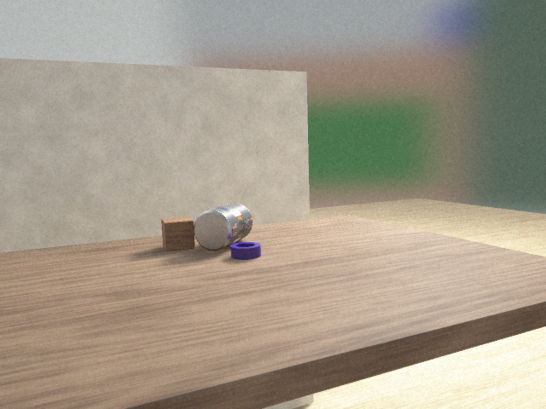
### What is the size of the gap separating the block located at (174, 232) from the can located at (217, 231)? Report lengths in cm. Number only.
0.6

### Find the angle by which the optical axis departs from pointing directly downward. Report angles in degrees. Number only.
83

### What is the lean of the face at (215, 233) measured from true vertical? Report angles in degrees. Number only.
0

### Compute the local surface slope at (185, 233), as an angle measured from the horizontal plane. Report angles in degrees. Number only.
90

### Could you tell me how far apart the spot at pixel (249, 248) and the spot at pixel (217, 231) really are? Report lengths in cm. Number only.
8.7

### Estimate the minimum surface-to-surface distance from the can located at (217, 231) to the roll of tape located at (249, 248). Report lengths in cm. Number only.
2.0

